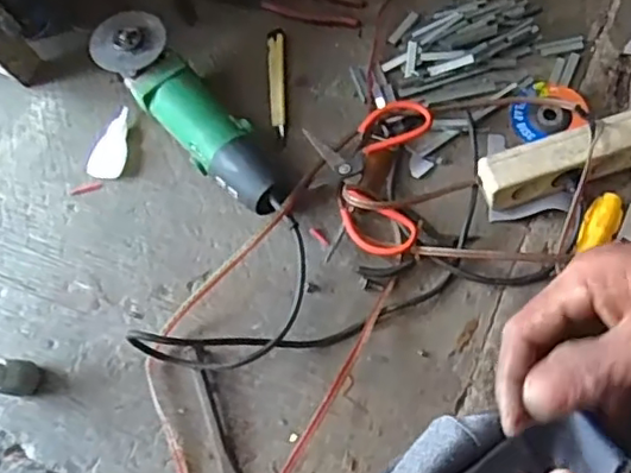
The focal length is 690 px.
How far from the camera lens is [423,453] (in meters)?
0.318

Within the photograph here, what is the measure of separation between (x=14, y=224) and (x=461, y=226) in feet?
1.516

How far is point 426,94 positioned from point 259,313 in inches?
11.72

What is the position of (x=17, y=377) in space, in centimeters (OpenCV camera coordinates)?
(-25.6, 12.0, 67.9)

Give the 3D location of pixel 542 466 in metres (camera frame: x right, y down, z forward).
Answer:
(0.096, 0.096, 0.289)

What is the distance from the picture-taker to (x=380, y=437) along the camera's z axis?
2.117 feet

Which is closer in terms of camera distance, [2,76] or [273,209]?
[273,209]

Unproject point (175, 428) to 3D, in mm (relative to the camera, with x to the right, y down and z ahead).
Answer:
(-119, 169, 672)

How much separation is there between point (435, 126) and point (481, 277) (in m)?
0.178

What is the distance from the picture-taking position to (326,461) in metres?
0.643

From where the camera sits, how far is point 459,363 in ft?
2.161

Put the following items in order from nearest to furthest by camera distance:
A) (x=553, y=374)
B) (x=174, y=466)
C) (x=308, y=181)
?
(x=553, y=374), (x=174, y=466), (x=308, y=181)

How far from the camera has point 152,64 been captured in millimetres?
734

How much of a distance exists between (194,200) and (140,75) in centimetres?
14.0

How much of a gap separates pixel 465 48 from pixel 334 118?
0.563 ft

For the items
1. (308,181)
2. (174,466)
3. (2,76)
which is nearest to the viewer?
(174,466)

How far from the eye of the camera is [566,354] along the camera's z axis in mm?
292

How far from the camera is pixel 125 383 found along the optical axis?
69.5 cm

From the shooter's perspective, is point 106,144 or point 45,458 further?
point 106,144

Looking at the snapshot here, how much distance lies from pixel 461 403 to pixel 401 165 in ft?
0.827

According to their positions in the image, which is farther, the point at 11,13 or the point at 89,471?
the point at 11,13

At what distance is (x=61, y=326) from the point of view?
28.51 inches

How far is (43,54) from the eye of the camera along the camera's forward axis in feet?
2.776
